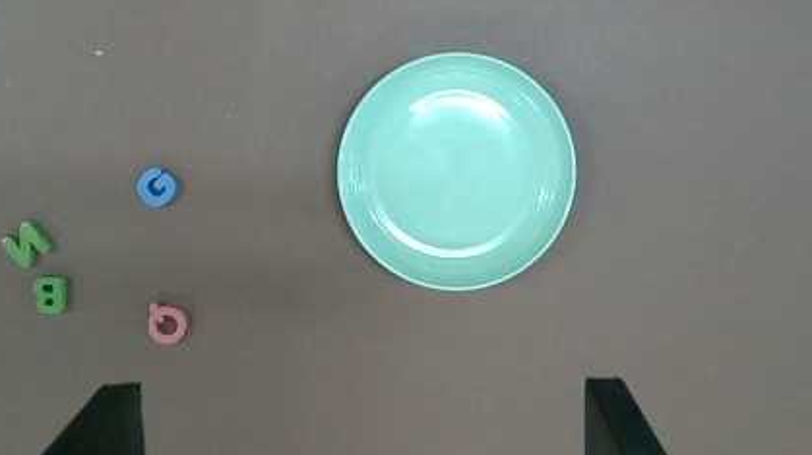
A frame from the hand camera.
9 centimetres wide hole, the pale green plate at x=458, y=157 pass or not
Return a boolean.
False
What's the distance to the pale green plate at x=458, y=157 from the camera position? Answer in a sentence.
The camera is separated from the pale green plate at x=458, y=157 by 64.1 centimetres.
